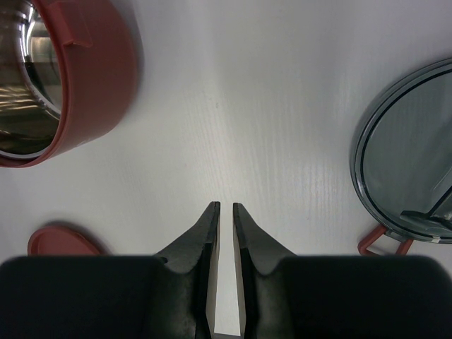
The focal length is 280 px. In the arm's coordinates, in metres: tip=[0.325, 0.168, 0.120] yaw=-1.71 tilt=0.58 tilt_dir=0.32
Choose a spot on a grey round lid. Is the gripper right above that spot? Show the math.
Grey round lid: pixel (402, 147)
Going straight down, the gripper lands at: (261, 153)
Gap right in the image ≈ 0.109 m
Gap up in the image ≈ 0.014 m
Image right, in the arm's axes = (cos(yaw), sin(yaw)) = (cos(-1.71), sin(-1.71)) = (-0.139, -0.990)
Image up, in the arm's axes = (-sin(yaw), cos(yaw)) = (0.990, -0.139)
Move = gap right × image right + gap up × image up = 0.109 × (-0.139, -0.990) + 0.014 × (0.990, -0.139) = (-0.001, -0.110) m
New position = tip + move = (0.325, 0.168) + (-0.001, -0.110) = (0.324, 0.058) m
Length of the move = √((-0.001)² + (-0.110)²) = 0.110 m
Lined up (within 0.02 m)? 0.110 ≥ 0.02, so no
